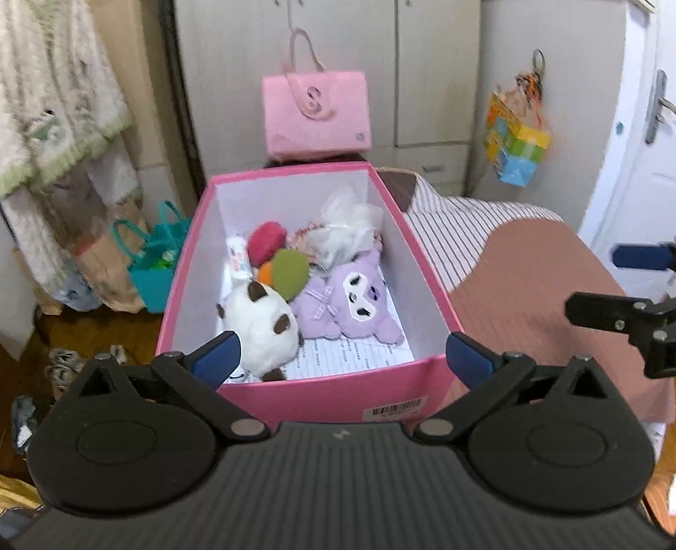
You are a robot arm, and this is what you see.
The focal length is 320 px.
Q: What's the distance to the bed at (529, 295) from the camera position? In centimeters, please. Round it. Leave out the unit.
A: 36
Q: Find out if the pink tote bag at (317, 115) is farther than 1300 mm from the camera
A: Nope
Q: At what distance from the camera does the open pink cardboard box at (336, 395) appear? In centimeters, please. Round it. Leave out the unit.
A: 19
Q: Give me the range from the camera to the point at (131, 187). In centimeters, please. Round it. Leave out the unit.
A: 101
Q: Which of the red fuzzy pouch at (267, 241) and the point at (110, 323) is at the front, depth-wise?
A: red fuzzy pouch at (267, 241)
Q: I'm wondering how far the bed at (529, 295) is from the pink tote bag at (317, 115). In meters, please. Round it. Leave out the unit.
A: 0.77
